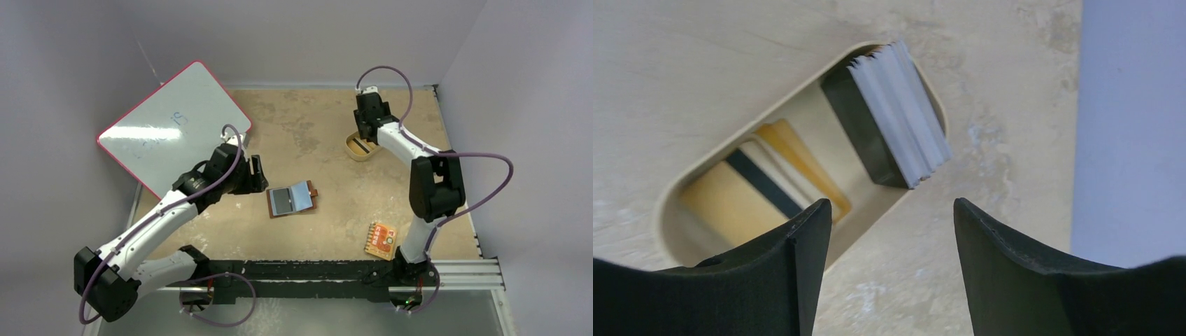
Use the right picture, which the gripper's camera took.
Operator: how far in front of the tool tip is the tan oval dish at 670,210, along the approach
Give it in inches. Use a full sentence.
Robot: The gripper's remaining advance to be level with the tan oval dish at 670,210 is 0.7 inches.
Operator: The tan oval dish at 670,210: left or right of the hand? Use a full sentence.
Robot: With respect to the fingers, the tan oval dish at 670,210 is located on the left.
